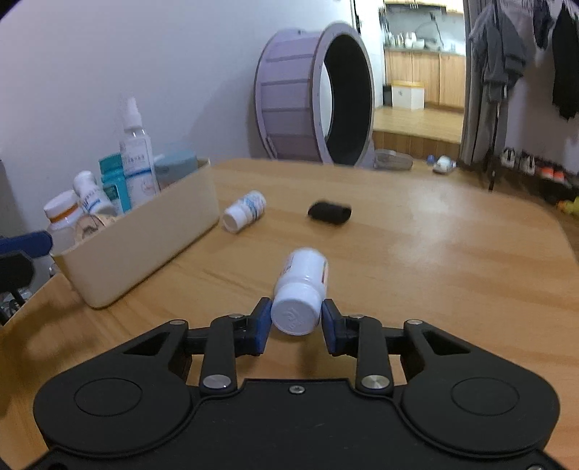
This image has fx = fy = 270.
Operator: Looking from the camera, how much further away is the point at [228, 148] than the point at [339, 220]?
Robot: 0.853 meters
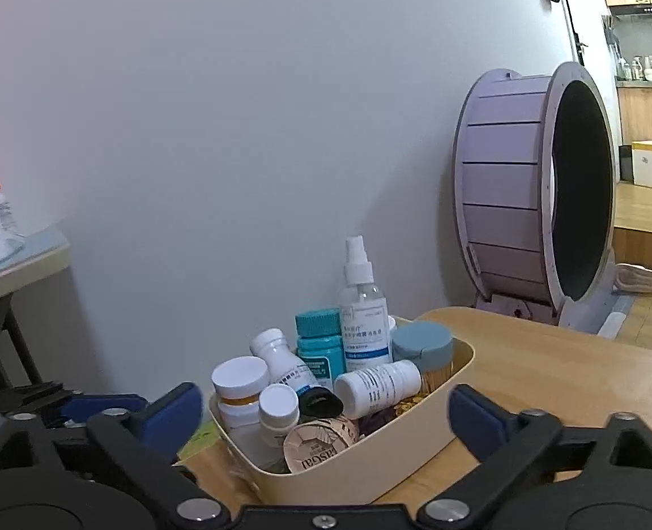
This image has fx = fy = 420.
Operator: Looking from the camera, how much further away is the point at [529, 5] than the point at [237, 300]?
Robot: 0.636 meters
